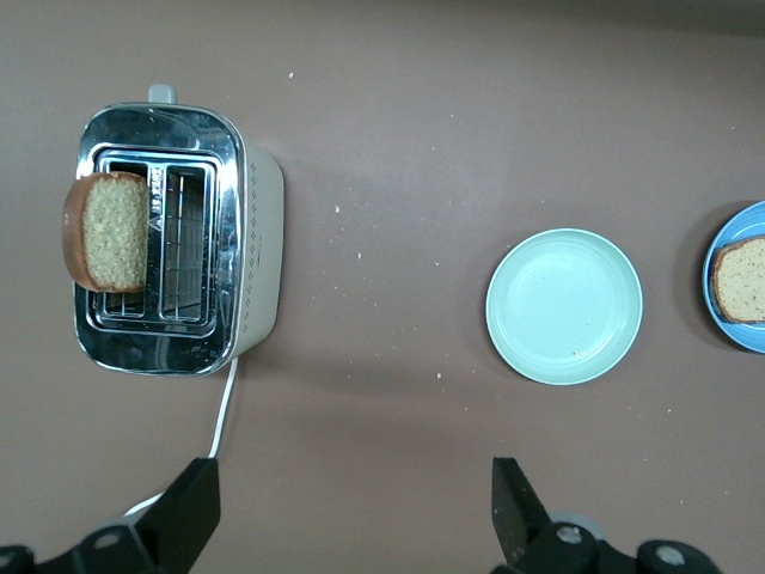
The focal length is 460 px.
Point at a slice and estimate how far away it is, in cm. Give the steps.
Position in the image: (108, 203)
Edge pixels: (105, 173), (105, 291)
Span in the image = 291 − 173 = 118 px
True span ≈ 9.9 cm
Distance from the camera = focal length × true span / span in the image = 460 × 9.9 / 118 = 38.6 cm
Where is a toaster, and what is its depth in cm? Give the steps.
Position in the image: (206, 305)
Edge pixels: (176, 375), (182, 105)
Span in the image = √((182 − 176)² + (375 − 105)²) = 270 px
True span ≈ 24.5 cm
Distance from the camera = focal length × true span / span in the image = 460 × 24.5 / 270 = 41.7 cm
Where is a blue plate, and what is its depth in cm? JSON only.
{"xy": [747, 224], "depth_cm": 58.4}
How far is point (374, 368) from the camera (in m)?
0.61
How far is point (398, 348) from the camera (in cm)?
60.9
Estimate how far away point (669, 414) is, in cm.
61.4
